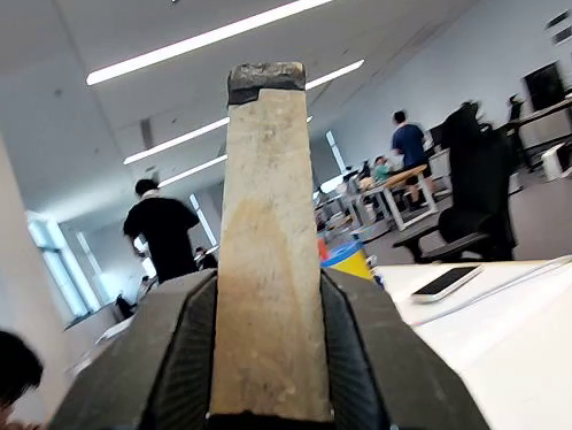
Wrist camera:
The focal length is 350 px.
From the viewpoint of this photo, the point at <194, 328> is 2.7in away.
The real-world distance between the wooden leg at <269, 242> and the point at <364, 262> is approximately 21.5in.
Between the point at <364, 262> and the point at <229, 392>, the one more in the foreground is the point at <229, 392>.
